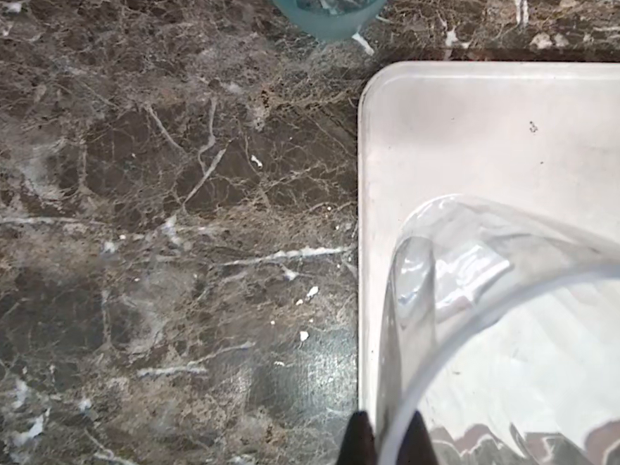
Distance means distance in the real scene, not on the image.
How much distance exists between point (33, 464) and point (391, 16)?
0.388 meters

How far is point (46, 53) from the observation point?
0.341 metres

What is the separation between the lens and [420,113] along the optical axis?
0.323 metres

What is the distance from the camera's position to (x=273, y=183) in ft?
1.128

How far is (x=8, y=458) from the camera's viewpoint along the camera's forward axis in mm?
391

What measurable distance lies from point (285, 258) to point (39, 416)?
0.650ft

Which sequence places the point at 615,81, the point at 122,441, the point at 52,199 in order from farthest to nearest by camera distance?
1. the point at 122,441
2. the point at 52,199
3. the point at 615,81

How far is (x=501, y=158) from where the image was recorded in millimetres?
324

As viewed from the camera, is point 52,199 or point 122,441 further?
point 122,441

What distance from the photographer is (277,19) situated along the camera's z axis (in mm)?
324

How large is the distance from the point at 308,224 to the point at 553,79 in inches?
8.01

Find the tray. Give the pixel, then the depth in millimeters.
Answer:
(599,138), 316 millimeters

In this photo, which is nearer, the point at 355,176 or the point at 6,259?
the point at 355,176

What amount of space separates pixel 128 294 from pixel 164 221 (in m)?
0.054

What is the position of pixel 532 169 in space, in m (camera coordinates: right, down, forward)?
(0.163, -0.043, 0.324)

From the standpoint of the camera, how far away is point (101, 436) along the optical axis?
0.384m

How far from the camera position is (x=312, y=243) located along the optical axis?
1.145ft

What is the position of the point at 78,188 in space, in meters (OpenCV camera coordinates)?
(-0.155, -0.031, 0.355)
